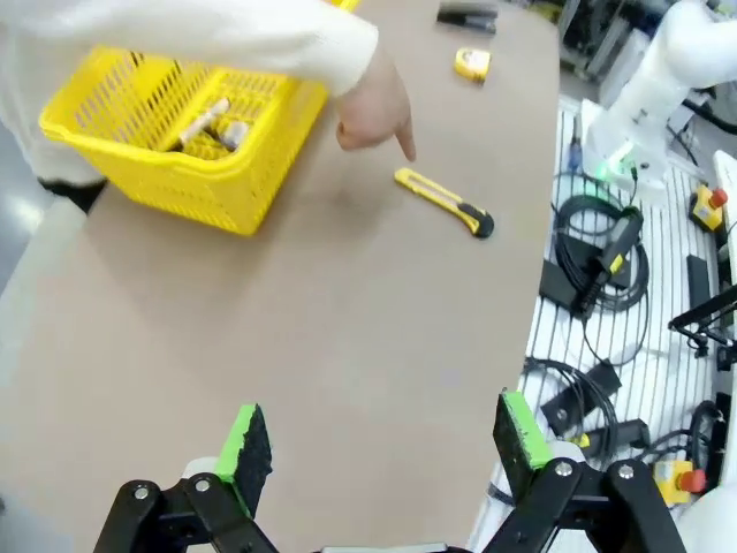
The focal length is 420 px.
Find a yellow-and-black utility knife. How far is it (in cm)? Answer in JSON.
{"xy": [477, 219], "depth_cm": 50.4}
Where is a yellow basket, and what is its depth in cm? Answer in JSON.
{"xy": [127, 104], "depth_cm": 41.9}
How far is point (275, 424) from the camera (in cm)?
40.9
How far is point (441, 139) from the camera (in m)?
0.56
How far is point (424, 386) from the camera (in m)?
0.44
